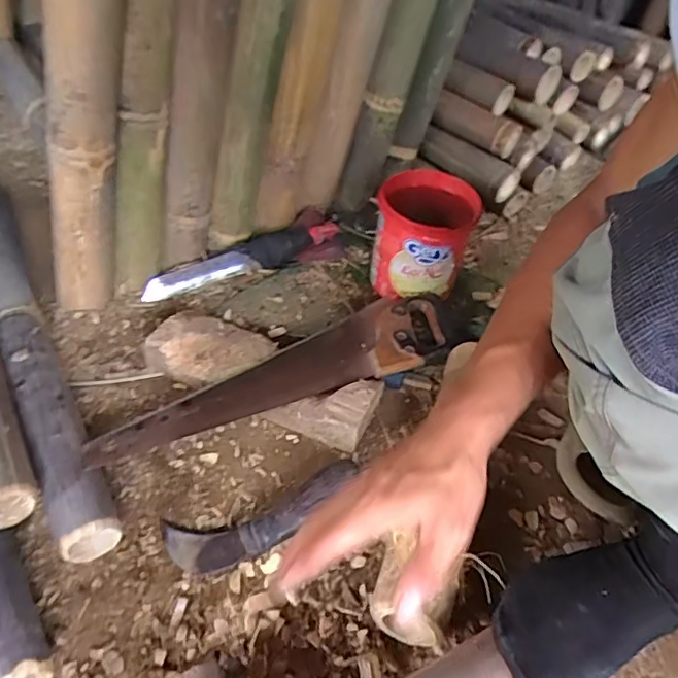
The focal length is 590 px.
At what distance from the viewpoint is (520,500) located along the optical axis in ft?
2.220

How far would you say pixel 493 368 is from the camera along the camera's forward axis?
1.287 feet

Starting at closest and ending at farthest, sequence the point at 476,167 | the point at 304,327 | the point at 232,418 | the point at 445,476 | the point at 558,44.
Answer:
the point at 445,476
the point at 232,418
the point at 304,327
the point at 476,167
the point at 558,44

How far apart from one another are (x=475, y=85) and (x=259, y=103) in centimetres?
41.2

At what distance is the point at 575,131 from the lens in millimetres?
1188

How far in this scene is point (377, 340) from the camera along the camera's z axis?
779 millimetres

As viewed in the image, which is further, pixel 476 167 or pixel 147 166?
pixel 476 167

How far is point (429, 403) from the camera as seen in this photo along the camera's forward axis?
2.519 feet

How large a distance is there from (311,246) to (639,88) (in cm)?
89.0

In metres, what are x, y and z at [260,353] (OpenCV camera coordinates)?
(-0.101, 0.019, 0.750)

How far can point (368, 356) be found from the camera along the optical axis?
759mm

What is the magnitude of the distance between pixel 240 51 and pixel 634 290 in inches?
25.63

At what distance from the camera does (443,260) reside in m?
0.822

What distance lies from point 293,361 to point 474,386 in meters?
0.391

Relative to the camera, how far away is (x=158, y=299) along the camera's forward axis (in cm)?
85.7

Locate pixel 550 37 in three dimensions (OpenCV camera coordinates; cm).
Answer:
(41.3, -58.8, 114.2)

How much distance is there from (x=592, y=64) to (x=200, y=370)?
980 mm

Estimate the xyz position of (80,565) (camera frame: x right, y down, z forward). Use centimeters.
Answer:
(-26.1, 22.9, 59.3)

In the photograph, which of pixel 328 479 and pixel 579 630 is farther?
pixel 328 479

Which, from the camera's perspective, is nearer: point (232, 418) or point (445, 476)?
point (445, 476)

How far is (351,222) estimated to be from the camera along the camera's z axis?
1056mm

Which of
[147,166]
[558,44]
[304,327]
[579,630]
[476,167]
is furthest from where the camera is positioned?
[558,44]

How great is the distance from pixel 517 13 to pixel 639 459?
128.5cm
